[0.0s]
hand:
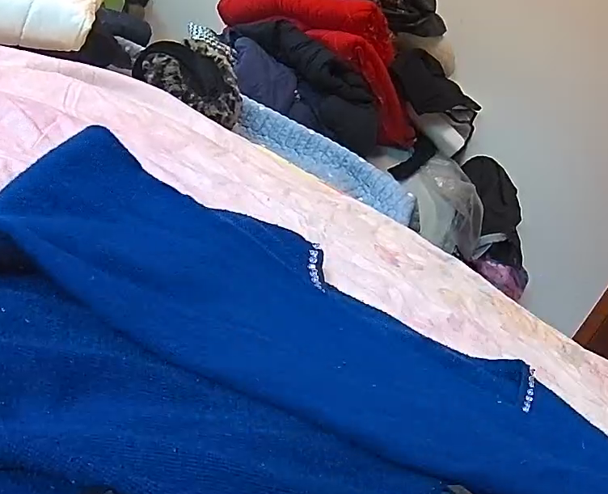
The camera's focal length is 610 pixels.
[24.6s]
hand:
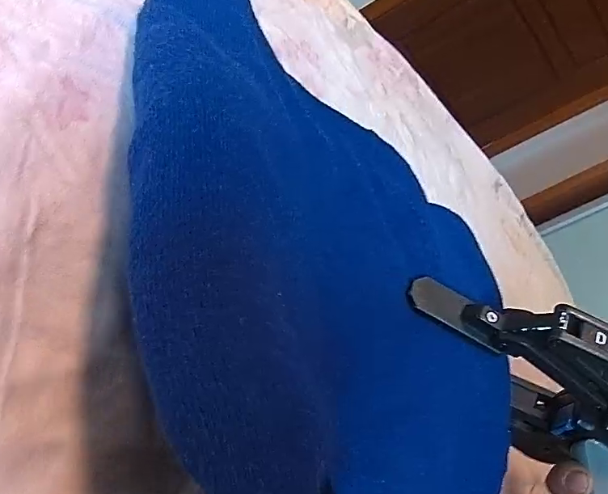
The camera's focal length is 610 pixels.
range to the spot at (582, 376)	25.2 cm.
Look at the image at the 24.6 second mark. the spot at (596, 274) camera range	136.2 cm.
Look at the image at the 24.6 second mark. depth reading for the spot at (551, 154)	249.1 cm.
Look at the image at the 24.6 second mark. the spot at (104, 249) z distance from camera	17.2 cm.
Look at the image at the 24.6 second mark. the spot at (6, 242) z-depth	14.3 cm.
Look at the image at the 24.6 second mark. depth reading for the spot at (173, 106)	17.1 cm.
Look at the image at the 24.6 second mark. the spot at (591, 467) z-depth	26.6 cm.
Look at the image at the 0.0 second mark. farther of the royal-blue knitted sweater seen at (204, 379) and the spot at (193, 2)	The spot at (193, 2).
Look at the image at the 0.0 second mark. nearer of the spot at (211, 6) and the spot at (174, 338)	The spot at (174, 338).
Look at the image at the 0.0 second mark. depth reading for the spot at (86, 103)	48.6 cm.
